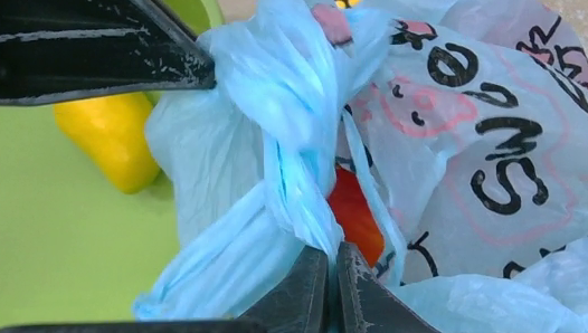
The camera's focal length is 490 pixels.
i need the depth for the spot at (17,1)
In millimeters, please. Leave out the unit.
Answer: 161
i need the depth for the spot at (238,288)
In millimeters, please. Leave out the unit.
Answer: 149
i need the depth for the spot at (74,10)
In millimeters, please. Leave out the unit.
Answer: 170
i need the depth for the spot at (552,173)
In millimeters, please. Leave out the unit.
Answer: 191
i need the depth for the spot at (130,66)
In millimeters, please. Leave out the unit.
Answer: 189
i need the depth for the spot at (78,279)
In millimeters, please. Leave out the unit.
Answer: 400
